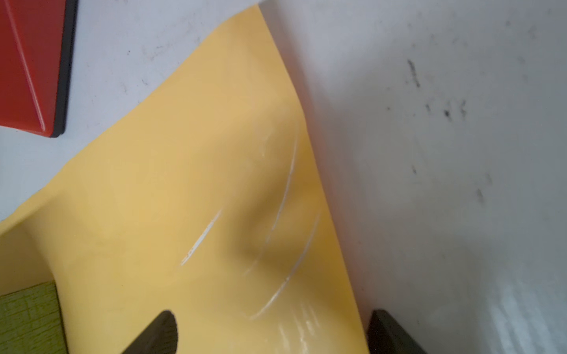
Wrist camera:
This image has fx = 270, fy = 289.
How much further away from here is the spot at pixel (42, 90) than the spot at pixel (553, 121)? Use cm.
8 centimeters.
